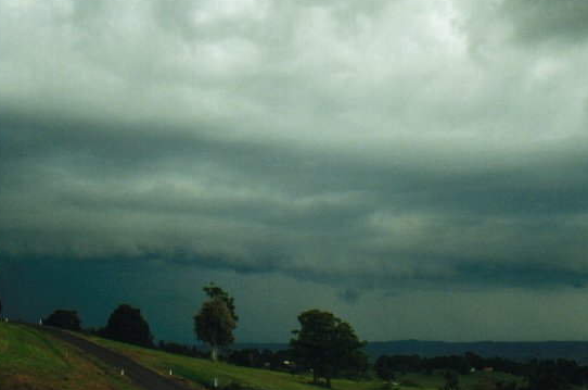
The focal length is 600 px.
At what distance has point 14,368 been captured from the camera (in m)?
45.1

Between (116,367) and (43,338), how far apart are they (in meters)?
14.7

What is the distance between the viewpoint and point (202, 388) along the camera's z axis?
70.3 m

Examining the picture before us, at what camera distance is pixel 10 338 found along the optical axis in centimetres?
6653

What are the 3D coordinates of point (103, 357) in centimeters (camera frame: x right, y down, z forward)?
(-2420, 2062, 7656)

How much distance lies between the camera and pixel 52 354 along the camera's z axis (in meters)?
64.0

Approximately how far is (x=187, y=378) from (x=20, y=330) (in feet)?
76.3

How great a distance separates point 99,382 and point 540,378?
40.3 meters

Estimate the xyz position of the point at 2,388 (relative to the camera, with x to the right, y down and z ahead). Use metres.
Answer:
(-15.84, 10.48, 32.71)

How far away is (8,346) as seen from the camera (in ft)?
196

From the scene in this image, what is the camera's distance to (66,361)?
61661 millimetres

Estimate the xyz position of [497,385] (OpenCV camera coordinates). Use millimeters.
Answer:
(18854, 17577, 56772)

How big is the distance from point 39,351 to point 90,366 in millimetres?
5473

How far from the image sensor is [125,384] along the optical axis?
5959cm

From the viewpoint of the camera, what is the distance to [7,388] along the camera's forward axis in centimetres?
3312

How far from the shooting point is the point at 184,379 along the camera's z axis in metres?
74.0
